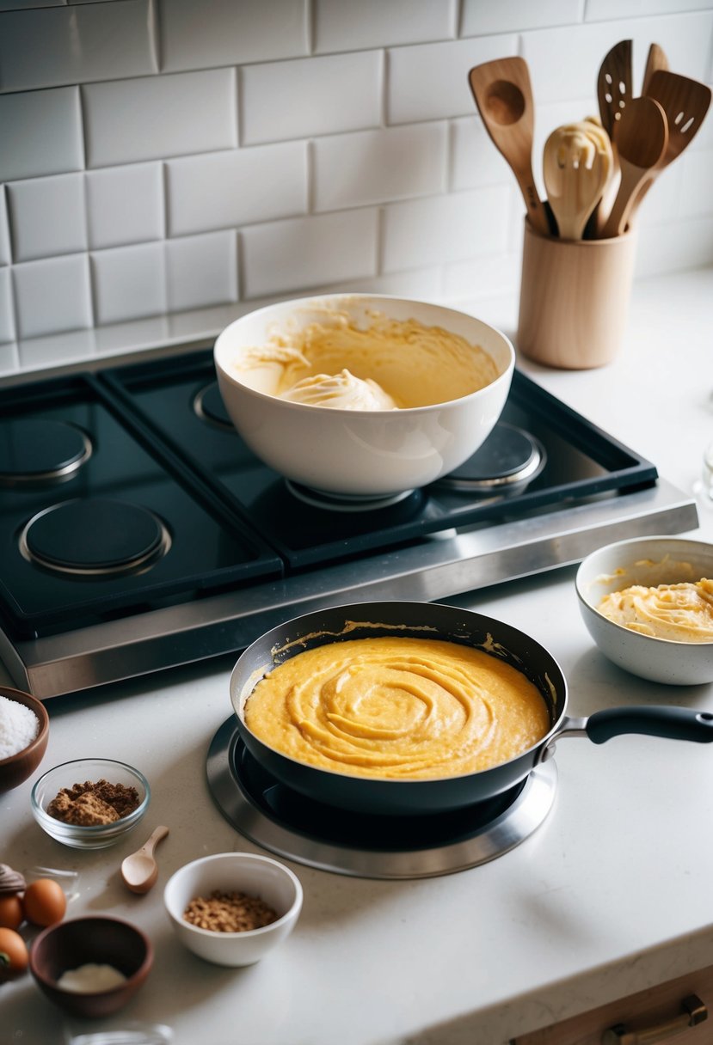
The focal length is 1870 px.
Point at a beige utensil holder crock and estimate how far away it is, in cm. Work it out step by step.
Location: (574, 299)
Opposite edges: (558, 367), (587, 240)
Apparent size = √((587 − 558)² + (367 − 240)²) = 130 px
Physical size ≈ 13.3 cm
Distance from the camera = focal length × physical size / apparent size = 1870 × 13.3 / 130 = 191.3 cm
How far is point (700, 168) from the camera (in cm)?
218.9
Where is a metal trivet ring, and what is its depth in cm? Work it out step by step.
Location: (382, 854)
Opposite edges: (218, 807), (529, 835)
Apparent size = √((529 − 218)² + (835 − 807)²) = 312 px
Physical size ≈ 21.9 cm
Distance from the camera = focal length × physical size / apparent size = 1870 × 21.9 / 312 = 131.3 cm
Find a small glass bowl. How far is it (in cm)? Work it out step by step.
Location: (81, 777)
Opposite edges: (33, 810), (150, 791)
Apparent size = √((150 − 33)² + (810 − 791)²) = 119 px
Physical size ≈ 8.4 cm
Distance from the camera = focal length × physical size / apparent size = 1870 × 8.4 / 119 = 132.0 cm
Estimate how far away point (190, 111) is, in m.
1.808
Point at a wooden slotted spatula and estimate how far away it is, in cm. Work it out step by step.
Location: (510, 124)
Opposite edges: (494, 61), (543, 234)
Apparent size = √((543 − 494)² + (234 − 61)²) = 180 px
Physical size ≈ 18.2 cm
Distance from the camera = focal length × physical size / apparent size = 1870 × 18.2 / 180 = 189.1 cm
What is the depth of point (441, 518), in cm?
158.6
